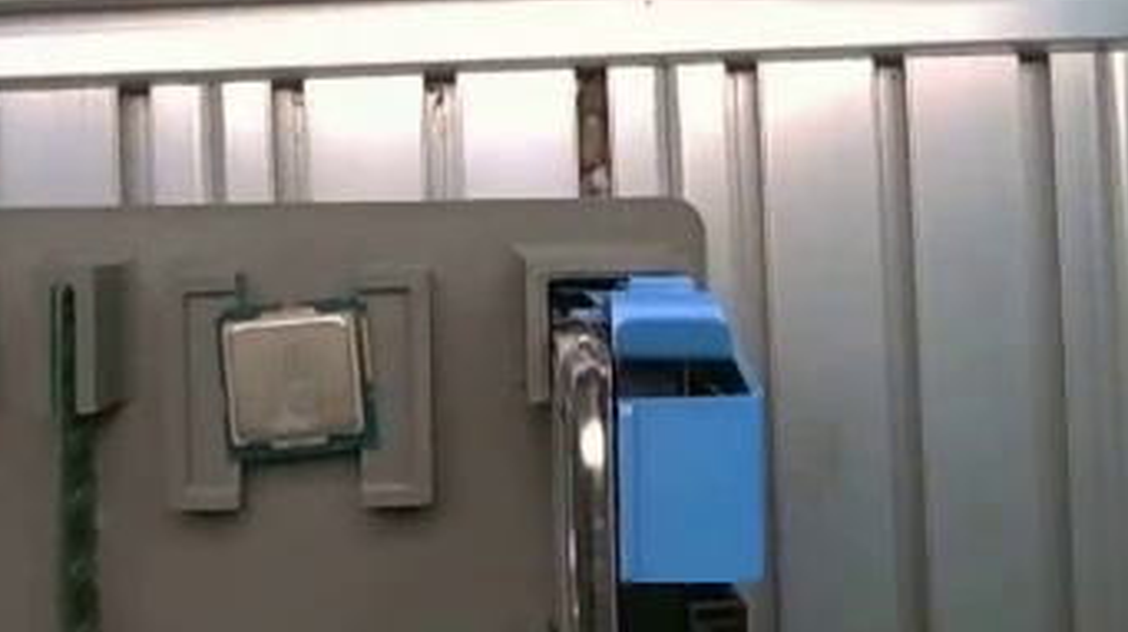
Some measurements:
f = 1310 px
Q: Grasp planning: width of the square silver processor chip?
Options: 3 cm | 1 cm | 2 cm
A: 3 cm
